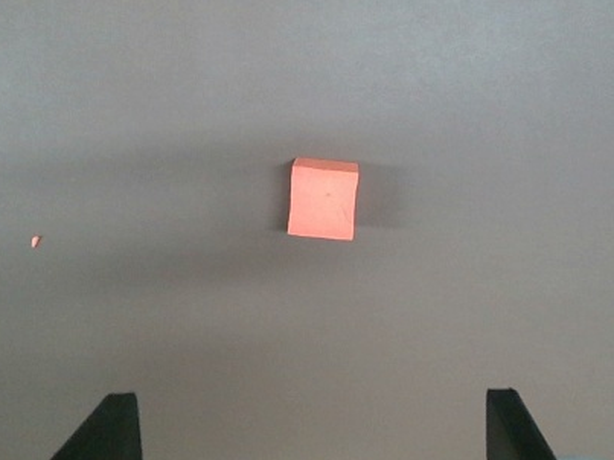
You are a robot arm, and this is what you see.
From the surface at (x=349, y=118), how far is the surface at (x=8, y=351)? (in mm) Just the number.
428
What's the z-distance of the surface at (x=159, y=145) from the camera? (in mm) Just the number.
581
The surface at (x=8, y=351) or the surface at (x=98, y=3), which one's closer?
surface at (x=98, y=3)
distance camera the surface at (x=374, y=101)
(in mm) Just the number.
554
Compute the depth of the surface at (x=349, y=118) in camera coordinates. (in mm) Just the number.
560
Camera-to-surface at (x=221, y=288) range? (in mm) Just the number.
611
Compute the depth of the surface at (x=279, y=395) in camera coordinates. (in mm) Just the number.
635
